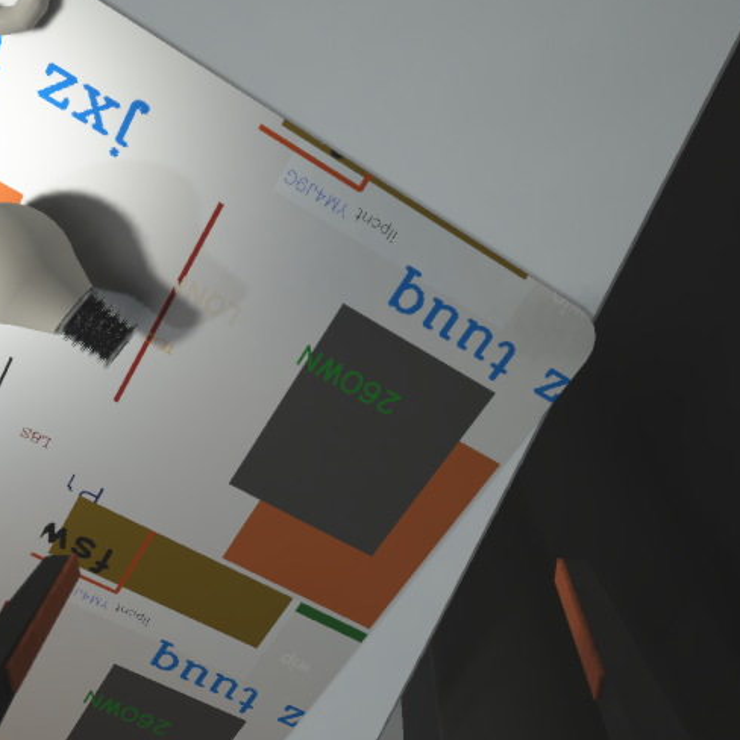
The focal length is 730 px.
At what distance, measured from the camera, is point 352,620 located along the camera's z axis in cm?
26.9

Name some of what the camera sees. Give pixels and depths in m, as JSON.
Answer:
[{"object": "bulb", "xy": [28, 278], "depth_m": 0.187}]

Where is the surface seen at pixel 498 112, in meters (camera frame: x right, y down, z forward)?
(0.035, -0.071, 0.202)

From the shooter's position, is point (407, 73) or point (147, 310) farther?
point (147, 310)

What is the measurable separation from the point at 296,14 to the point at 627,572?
0.562 metres

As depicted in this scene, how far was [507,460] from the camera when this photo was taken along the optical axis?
0.244m

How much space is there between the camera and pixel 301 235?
0.700 ft

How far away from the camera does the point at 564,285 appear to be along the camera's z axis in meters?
0.221

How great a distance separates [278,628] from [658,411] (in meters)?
0.492

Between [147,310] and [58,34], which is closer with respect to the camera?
[58,34]

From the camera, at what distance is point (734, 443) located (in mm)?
546

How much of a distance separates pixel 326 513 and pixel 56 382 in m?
0.098

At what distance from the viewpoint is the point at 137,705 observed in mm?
284

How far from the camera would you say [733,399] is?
1.851ft

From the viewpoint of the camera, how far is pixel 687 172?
2.475 ft

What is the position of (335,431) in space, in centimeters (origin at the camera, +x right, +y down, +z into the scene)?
(-1.1, 2.0, 23.8)

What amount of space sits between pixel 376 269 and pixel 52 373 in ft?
0.354

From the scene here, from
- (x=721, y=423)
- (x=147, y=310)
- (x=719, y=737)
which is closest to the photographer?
(x=147, y=310)
